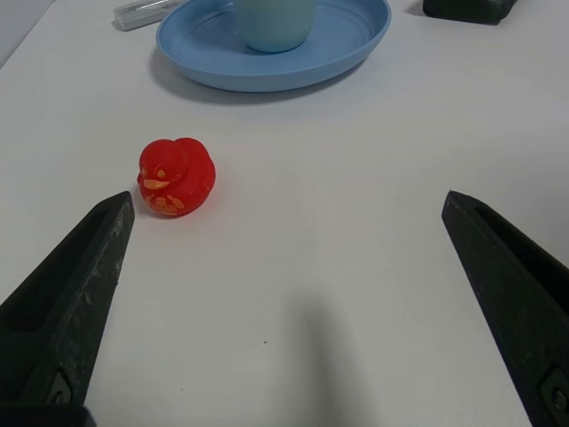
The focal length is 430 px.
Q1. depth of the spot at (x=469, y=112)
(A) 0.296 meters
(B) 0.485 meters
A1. (A) 0.296 meters

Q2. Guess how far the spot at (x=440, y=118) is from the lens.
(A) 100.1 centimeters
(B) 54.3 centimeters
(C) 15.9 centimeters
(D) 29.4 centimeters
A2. (D) 29.4 centimeters

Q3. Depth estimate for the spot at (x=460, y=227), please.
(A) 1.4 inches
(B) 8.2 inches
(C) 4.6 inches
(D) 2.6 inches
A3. (C) 4.6 inches

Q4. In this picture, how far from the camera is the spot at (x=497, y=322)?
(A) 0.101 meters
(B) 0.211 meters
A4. (A) 0.101 meters

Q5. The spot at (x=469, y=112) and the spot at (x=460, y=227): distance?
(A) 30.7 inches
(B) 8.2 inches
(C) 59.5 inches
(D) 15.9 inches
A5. (B) 8.2 inches

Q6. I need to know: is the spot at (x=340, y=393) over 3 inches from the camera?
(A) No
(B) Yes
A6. (B) Yes

